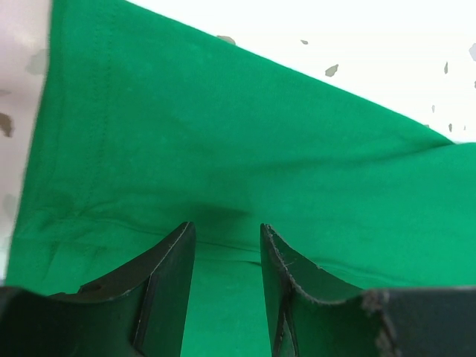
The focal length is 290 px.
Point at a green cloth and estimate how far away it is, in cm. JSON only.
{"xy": [167, 126], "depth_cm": 15.8}
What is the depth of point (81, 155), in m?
0.152
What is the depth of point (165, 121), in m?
0.157
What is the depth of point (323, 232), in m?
0.188
